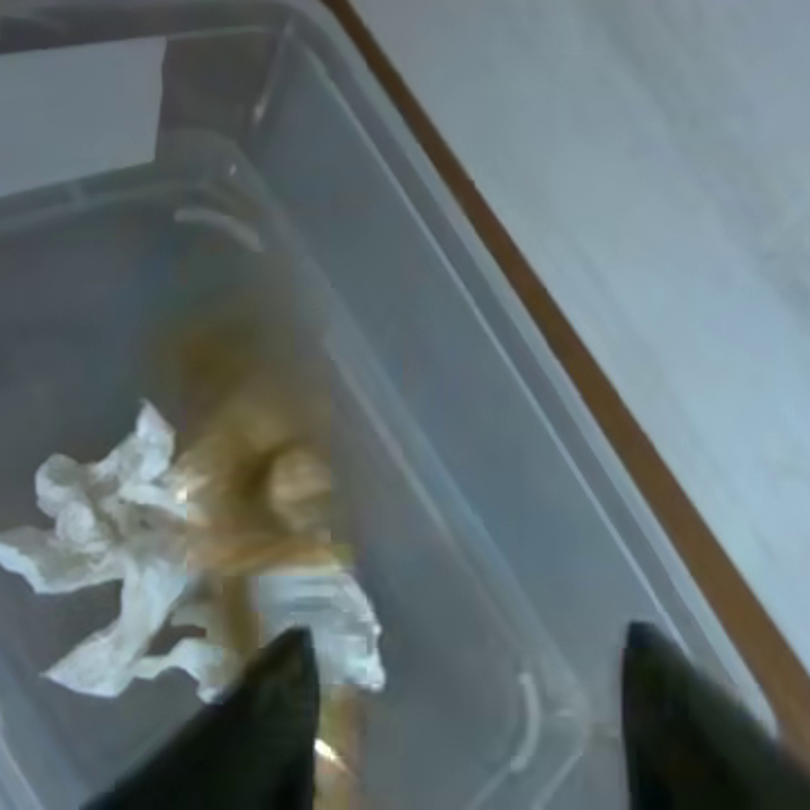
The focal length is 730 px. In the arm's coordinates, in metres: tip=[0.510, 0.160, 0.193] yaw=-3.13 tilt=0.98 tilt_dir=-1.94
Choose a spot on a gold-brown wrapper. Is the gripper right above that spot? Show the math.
Gold-brown wrapper: pixel (262, 469)
Where the gripper would land: (192, 708)
Gap right in the picture ≈ 0.011 m
Gap up in the picture ≈ 0.089 m
Picture right, in the arm's axes = (cos(yaw), sin(yaw)) = (cos(-3.13), sin(-3.13)) = (-1.000, -0.012)
Picture up, in the arm's axes = (-sin(yaw), cos(yaw)) = (0.012, -1.000)
Move = gap right × picture right + gap up × picture up = 0.011 × (-1.000, -0.012) + 0.089 × (0.012, -1.000) = (-0.010, -0.089) m
Goal = tip + move = (0.510, 0.160) + (-0.010, -0.089) = (0.500, 0.071) m
Distance to move = √((-0.010)² + (-0.089)²) = 0.090 m
Lined up (within 0.02 m)? 0.090 ≥ 0.02, so no
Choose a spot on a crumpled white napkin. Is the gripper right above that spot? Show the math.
Crumpled white napkin: pixel (124, 552)
Where the gripper would land: (192, 708)
Gap right in the picture ≈ -0.033 m
Gap up in the picture ≈ 0.046 m
Picture right, in the arm's axes = (cos(yaw), sin(yaw)) = (cos(-3.13), sin(-3.13)) = (-1.000, -0.012)
Picture up, in the arm's axes = (-sin(yaw), cos(yaw)) = (0.012, -1.000)
Move = gap right × picture right + gap up × picture up = -0.033 × (-1.000, -0.012) + 0.046 × (0.012, -1.000) = (0.034, -0.046) m
Goal = tip + move = (0.510, 0.160) + (0.034, -0.046) = (0.544, 0.114) m
Distance to move = √(0.034² + (-0.046)²) = 0.057 m
Lined up (within 0.02 m)? 0.057 ≥ 0.02, so no
